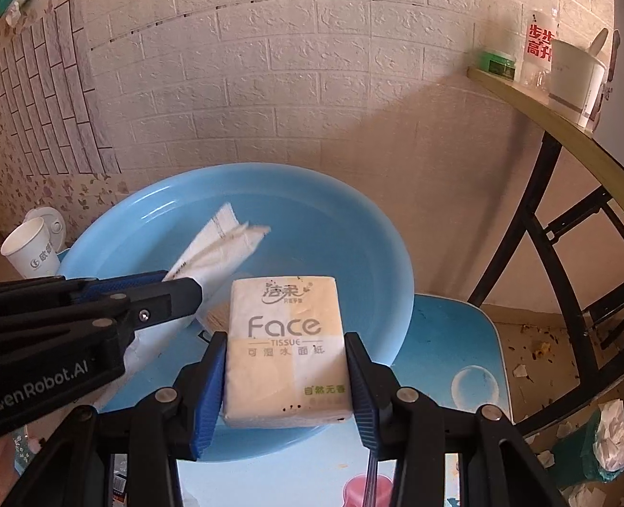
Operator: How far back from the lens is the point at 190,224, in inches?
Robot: Depth: 10.7 inches.
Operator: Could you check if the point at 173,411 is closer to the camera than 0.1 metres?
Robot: Yes
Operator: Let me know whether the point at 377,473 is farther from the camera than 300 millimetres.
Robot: No
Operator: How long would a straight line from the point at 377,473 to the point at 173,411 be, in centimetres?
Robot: My estimate is 16.7 centimetres.
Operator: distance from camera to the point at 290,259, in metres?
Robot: 0.278 metres.
